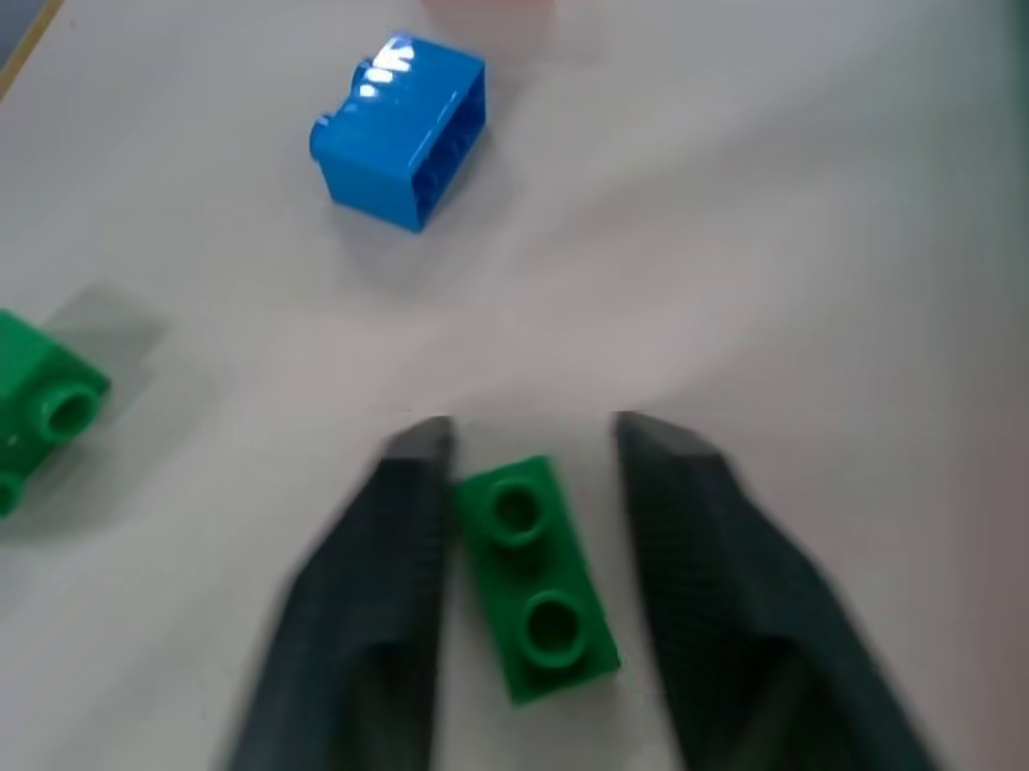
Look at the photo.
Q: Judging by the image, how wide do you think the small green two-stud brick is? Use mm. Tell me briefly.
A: Close to 16mm.
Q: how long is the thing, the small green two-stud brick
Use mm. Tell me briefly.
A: It's about 33mm long.
